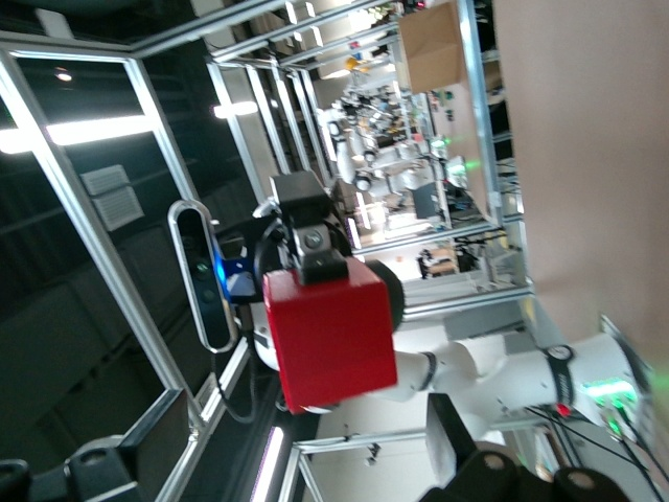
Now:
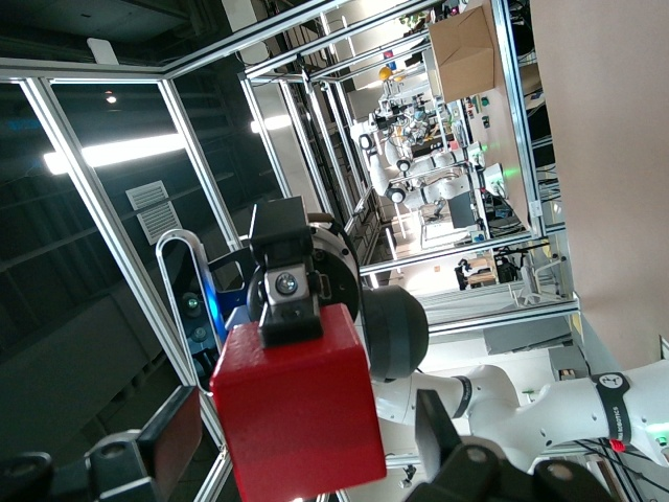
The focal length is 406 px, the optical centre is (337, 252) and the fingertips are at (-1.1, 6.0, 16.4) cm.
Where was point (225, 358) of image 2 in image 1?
[271, 293]
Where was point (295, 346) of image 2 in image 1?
[328, 283]
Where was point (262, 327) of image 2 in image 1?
[302, 269]
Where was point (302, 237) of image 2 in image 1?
[322, 203]
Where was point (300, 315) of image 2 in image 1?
[327, 262]
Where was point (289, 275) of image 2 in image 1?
[315, 232]
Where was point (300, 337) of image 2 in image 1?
[331, 277]
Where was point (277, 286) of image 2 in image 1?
[305, 240]
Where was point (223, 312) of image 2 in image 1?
[227, 277]
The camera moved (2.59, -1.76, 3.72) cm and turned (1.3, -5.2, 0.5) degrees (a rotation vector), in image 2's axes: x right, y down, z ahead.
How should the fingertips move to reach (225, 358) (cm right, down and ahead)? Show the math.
Match in image 1: (271, 293)
Lens distortion: small
Corrected for the turn = (271, 293) rotated by (-1.3, 5.2, -0.5) degrees = (309, 302)
Parallax in x = 309 - 225 = 84 px
Pixels from centre = 309 - 337 = -28 px
Depth = (focal length * move right - pixels from centre * move ahead) / parallax = (406 * 2.59 - (-28) * 3.72) / 84 = (1051.54 - (-104.16)) / 84 = 1155.7 / 84 = 13.8 cm
Right of the camera = (x - centre x) * depth / focal length = (225 - 337) * 13.8 / 406 = -3.8 cm
Down from the camera = (y - centre y) * depth / focal length = (358 - 252) * 13.8 / 406 = 3.6 cm
From the fingertips = (right, down, depth) - fingertips = (-3.8, 3.6, 13.8) - (-1.1, 6.0, 16.4) = (-2.7, -2.4, -2.6) cm
Between the fingers? no
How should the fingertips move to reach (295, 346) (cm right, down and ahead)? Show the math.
Match in image 1: (328, 283)
Lens distortion: small
Corrected for the turn = (328, 283) rotated by (-1.3, 5.2, -0.5) degrees = (365, 292)
Parallax in x = 365 - 295 = 70 px
Pixels from centre = 365 - 337 = 28 px
Depth = (focal length * move right - pixels from centre * move ahead) / parallax = (406 * 2.59 - 28 * 3.72) / 70 = (1051.54 - 104.16) / 70 = 947.38 / 70 = 13.5 cm
Right of the camera = (x - centre x) * depth / focal length = (295 - 337) * 13.5 / 406 = -1.4 cm
Down from the camera = (y - centre y) * depth / focal length = (346 - 252) * 13.5 / 406 = 3.1 cm
From the fingertips = (right, down, depth) - fingertips = (-1.4, 3.1, 13.5) - (-1.1, 6.0, 16.4) = (-0.3, -2.9, -2.9) cm
Between the fingers? no
